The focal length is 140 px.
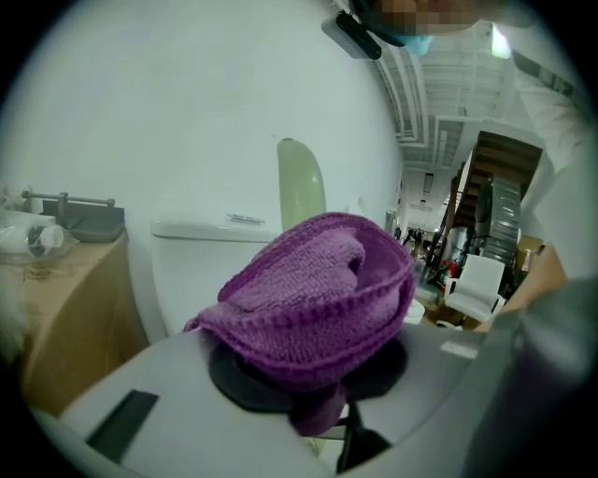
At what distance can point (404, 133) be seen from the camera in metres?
1.73

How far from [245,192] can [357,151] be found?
95.3 cm

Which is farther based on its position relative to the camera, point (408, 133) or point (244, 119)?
point (408, 133)

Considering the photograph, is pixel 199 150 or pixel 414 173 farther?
pixel 414 173

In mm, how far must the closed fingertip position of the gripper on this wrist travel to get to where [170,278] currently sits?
240

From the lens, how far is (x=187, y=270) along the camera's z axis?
0.665 ft

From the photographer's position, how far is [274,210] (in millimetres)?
565

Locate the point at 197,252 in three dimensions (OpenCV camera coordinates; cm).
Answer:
(-17.4, 2.5, 20.9)

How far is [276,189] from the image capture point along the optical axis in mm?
549

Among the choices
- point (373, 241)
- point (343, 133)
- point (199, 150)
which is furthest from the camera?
point (343, 133)

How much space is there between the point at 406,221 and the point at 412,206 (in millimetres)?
474

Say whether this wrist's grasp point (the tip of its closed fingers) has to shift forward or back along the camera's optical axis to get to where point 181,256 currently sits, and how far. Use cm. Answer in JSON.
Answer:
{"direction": "forward", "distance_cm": 8.2}

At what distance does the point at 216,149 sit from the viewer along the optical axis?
13.99 inches

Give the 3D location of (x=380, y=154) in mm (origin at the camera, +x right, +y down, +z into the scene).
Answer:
(929, -959, 1352)

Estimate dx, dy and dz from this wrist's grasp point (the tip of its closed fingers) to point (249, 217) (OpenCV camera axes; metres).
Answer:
(-0.129, -0.101, 0.213)

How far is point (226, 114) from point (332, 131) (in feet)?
1.97

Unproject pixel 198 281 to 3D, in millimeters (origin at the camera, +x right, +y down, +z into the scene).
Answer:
(-186, 81, 220)

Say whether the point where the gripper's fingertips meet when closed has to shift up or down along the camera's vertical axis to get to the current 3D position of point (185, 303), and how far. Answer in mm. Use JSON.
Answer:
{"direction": "down", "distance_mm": 72}

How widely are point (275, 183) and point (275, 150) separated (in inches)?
5.14

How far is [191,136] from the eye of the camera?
0.29 m

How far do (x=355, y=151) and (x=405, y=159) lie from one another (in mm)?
2902

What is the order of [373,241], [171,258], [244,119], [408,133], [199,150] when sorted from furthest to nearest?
[408,133]
[244,119]
[199,150]
[171,258]
[373,241]

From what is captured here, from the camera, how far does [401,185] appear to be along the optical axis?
8.840 feet

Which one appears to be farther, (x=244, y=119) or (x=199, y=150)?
(x=244, y=119)

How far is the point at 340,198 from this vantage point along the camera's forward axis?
35.67 inches

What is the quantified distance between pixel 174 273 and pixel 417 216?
4.79 m

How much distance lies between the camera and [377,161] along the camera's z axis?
131.3cm
